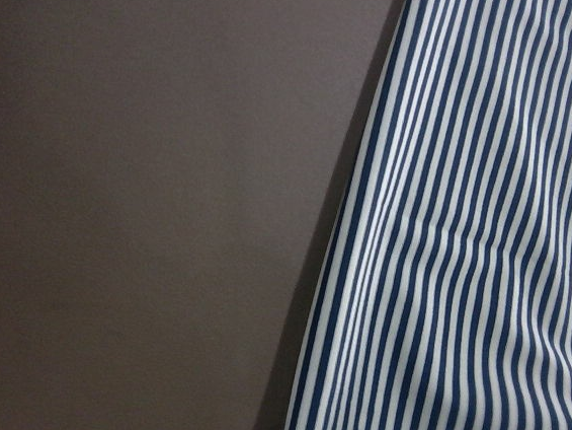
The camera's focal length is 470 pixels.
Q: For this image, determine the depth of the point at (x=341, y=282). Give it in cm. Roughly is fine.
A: 18 centimeters.
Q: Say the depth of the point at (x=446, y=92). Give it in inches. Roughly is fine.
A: 8 inches.
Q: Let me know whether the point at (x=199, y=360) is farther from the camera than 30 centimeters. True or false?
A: False.
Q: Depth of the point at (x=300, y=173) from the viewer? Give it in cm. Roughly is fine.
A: 18 centimeters.
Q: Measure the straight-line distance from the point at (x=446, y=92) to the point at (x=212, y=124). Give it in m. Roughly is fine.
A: 0.10 meters.
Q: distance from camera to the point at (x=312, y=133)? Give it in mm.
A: 185 millimeters.
